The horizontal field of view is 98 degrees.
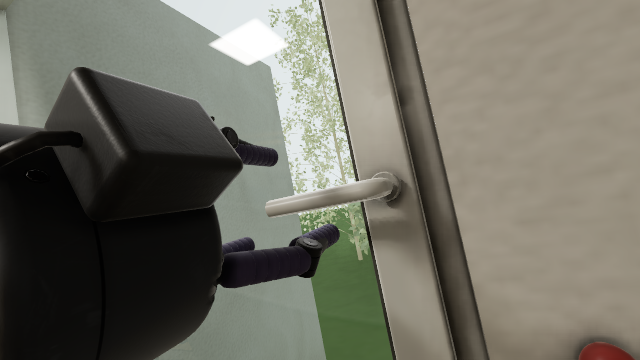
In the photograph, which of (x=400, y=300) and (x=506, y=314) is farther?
(x=400, y=300)

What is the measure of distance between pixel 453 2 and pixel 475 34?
2.9 cm

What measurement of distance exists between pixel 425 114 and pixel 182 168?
237 millimetres

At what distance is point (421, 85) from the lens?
0.848 ft

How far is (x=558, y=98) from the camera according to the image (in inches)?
6.98

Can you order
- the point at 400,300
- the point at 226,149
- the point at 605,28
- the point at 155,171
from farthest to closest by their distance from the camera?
1. the point at 400,300
2. the point at 605,28
3. the point at 226,149
4. the point at 155,171

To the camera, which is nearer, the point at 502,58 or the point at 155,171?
the point at 155,171

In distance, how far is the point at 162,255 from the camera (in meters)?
0.077

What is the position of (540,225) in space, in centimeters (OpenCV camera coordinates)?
(14.3, 2.9, 18.2)

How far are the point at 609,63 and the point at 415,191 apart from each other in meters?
0.142

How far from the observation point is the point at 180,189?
0.073 metres

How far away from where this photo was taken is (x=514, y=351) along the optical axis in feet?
0.620

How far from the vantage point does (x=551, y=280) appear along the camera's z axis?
0.180 m

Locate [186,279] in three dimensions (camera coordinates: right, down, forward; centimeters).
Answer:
(-4.0, 3.0, 8.4)

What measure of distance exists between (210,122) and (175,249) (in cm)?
3.9

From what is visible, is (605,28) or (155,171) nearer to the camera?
(155,171)

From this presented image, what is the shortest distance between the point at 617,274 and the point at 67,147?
0.865 feet

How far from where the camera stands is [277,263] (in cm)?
12.1

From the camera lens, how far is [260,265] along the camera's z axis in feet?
0.376

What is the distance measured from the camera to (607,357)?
0.156 meters

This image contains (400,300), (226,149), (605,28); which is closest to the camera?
(226,149)

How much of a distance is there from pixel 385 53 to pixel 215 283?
23.7cm

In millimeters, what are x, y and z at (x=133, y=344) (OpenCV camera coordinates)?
(-49, 43, 74)
